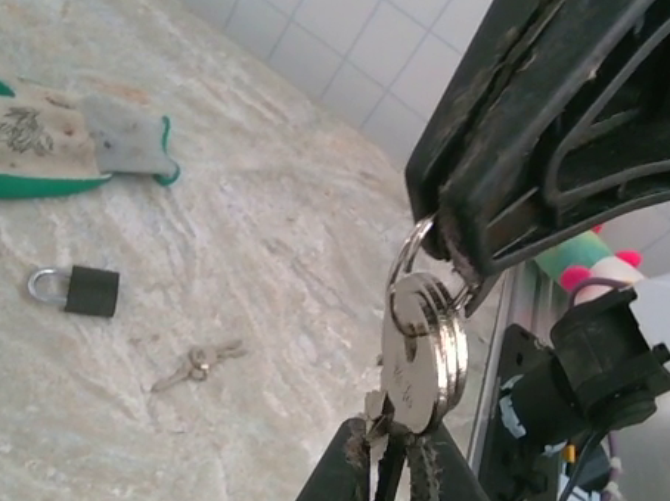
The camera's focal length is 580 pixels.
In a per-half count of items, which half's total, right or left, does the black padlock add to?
left
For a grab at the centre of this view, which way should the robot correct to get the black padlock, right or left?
left
